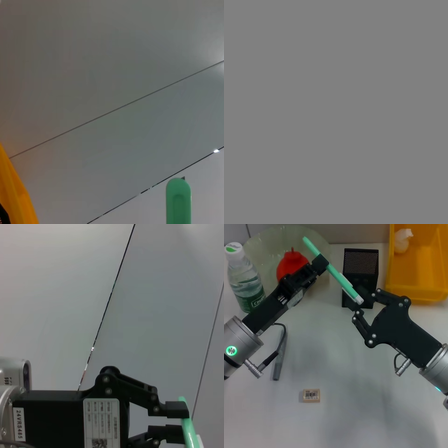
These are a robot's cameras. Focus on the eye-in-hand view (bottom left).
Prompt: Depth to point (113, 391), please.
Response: Point (113, 391) sits about 0.211 meters away.

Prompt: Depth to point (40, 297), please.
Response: Point (40, 297) sits about 0.805 meters away.

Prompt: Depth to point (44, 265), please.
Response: Point (44, 265) sits about 0.811 meters away.

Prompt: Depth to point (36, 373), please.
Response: Point (36, 373) sits about 0.800 meters away.

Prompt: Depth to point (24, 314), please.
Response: Point (24, 314) sits about 0.778 meters away.

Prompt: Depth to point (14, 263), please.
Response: Point (14, 263) sits about 0.761 meters away.

